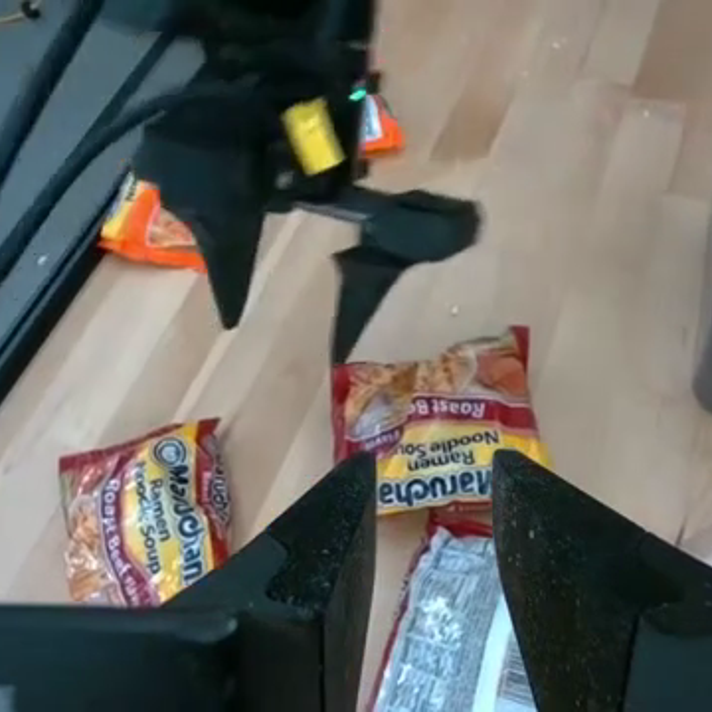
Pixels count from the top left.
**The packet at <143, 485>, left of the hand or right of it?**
Left.

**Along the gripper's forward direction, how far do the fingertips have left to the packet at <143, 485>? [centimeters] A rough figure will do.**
Approximately 24 cm.

